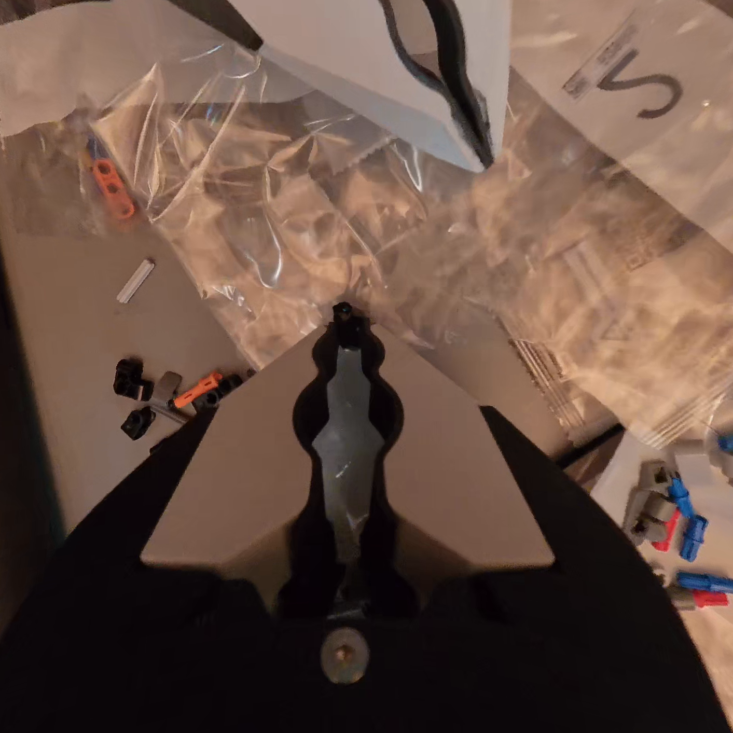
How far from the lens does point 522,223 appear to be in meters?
0.148

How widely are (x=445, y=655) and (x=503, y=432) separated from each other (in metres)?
0.048

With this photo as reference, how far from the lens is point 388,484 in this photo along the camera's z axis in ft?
0.250

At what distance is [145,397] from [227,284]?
0.064 m

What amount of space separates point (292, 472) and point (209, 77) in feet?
0.520

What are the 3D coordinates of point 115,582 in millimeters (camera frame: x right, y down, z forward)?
(-36, 31, 59)

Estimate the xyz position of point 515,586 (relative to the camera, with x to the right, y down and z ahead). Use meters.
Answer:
(0.022, 0.032, 0.062)

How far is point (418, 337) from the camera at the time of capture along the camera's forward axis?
0.530 ft

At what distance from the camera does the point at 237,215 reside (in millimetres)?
170

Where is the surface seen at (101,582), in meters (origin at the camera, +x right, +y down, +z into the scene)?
(-0.038, 0.031, 0.059)

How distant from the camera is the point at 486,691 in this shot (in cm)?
4.7

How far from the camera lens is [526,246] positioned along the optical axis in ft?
0.487

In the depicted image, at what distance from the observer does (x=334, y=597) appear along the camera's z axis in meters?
0.174

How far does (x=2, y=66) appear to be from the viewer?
0.149m

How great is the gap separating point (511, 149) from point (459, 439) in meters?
0.110

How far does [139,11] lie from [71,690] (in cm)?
20.0

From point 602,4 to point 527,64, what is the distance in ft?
0.078

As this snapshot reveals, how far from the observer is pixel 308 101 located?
0.506ft
